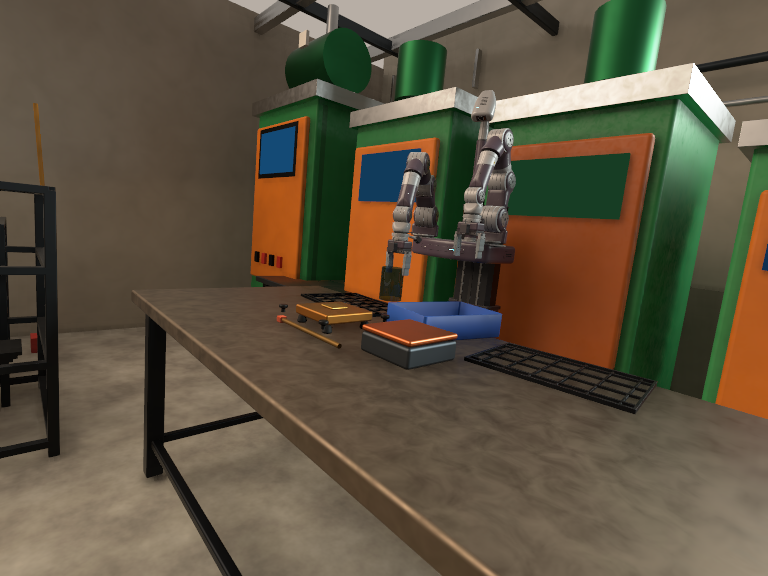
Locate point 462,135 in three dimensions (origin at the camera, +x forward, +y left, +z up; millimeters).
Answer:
(2464, -468, 909)

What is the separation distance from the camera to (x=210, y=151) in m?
4.394

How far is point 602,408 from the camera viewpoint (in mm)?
943

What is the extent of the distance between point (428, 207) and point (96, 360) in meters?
2.923

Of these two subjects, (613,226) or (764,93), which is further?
(764,93)

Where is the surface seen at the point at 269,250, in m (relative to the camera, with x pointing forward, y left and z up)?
(3.785, 1.048, 0.343)

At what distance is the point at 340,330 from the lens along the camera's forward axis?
1.421 m

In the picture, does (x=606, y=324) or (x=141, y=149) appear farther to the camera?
(x=141, y=149)

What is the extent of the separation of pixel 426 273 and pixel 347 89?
6.703ft

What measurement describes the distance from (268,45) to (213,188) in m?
1.725

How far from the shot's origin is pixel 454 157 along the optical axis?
244.9 cm

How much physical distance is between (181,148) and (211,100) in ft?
1.995

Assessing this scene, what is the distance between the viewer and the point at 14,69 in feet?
10.880

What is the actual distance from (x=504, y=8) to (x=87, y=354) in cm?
453.4

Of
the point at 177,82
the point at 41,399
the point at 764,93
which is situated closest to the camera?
the point at 41,399

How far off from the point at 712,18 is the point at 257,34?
4147 mm

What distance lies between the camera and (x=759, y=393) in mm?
1458

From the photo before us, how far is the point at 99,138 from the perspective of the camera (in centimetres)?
375.1

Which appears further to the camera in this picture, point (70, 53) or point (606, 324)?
point (70, 53)

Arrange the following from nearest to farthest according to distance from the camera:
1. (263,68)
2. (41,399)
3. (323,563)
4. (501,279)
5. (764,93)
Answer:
(323,563) → (501,279) → (41,399) → (764,93) → (263,68)

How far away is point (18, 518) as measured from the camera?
1575 mm

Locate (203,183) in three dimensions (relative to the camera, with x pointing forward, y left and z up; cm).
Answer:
(440.1, 192.1, 111.2)

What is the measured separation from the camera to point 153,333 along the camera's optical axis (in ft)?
5.778
